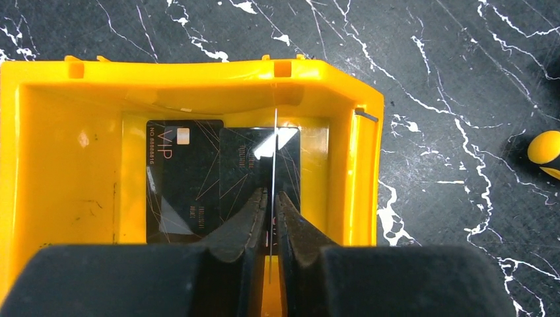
Select left or right: where is the gripper relative to the dark VIP card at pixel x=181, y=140 in the picture?
1. left
2. right
2.

In the camera view, which way is the dark VIP card from the yellow tray at pixel x=80, y=105: left or right?
1. right
2. left
1.

